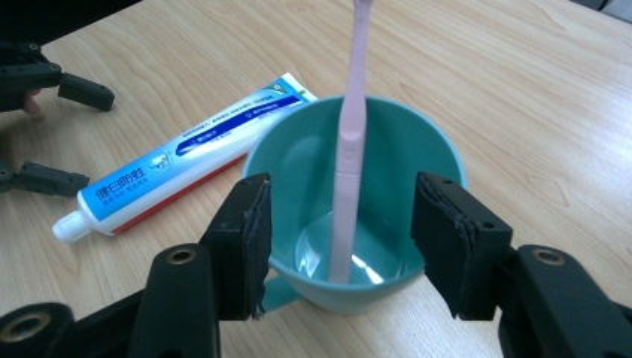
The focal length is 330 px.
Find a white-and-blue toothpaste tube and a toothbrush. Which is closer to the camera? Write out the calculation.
White-and-blue toothpaste tube: pixel (130, 194), depth ≈ 21.5 cm
Toothbrush: pixel (352, 124), depth ≈ 14.3 cm
Comparison: 14.3 < 21.5
Answer: toothbrush
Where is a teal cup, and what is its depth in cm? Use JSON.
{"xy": [409, 148], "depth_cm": 15.4}
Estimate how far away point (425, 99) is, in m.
0.277
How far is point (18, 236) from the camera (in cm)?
24.1
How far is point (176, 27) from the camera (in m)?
0.365
